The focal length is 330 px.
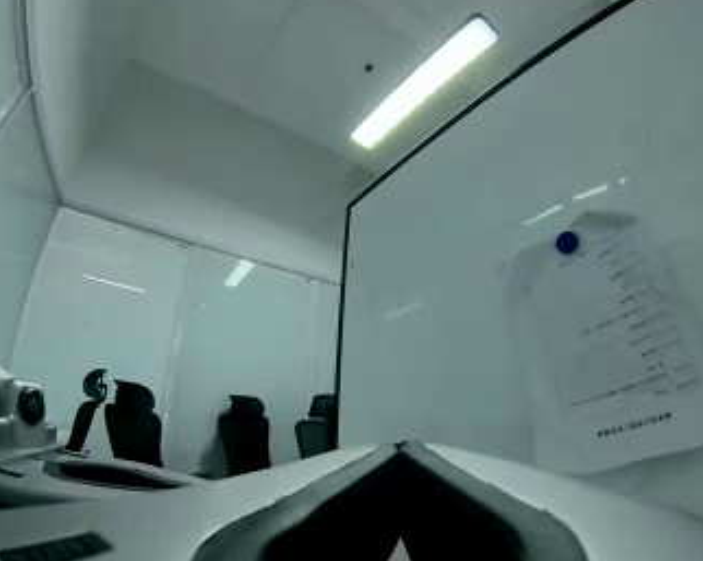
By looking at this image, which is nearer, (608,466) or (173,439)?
(608,466)

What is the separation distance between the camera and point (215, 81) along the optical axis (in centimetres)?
278.1

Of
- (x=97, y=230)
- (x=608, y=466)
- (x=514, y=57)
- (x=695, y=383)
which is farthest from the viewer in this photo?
(x=97, y=230)

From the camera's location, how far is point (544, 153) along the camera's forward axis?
1.434 feet

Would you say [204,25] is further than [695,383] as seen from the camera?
Yes

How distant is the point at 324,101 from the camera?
114.82 inches

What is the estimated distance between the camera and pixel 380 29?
215.9 centimetres

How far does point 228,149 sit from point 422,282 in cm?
312.8

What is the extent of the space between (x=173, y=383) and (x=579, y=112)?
2.841m

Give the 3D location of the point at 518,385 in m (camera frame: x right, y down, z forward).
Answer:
(0.220, 0.142, 0.392)

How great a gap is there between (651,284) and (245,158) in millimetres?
3465

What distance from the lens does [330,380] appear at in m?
3.063

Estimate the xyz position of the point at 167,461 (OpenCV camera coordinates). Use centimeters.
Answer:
(-140.9, 133.4, 217.5)

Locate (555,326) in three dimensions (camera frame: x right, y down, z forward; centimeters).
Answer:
(25.6, 5.9, 36.6)

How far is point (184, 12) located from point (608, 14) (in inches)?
117.36

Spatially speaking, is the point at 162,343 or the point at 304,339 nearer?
the point at 162,343

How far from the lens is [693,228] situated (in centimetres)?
23.9

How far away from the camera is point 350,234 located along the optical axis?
3.101ft

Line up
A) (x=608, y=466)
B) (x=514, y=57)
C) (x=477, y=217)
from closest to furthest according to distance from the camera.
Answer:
(x=608, y=466) < (x=477, y=217) < (x=514, y=57)

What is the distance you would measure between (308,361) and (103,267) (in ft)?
6.271

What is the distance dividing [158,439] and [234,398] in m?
0.806

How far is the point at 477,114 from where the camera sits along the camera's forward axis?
1.949 ft

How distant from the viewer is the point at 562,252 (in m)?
0.379
